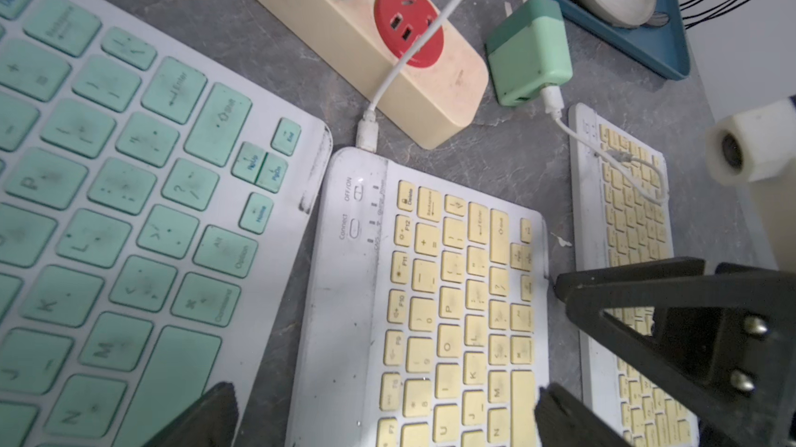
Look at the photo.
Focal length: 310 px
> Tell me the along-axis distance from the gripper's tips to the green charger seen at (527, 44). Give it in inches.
5.7 inches
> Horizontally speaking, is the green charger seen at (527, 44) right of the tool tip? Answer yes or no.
yes
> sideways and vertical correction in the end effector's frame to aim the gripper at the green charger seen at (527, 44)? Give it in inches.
3.2 inches to the right; 3.5 inches up
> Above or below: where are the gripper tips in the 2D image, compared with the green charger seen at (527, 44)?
below
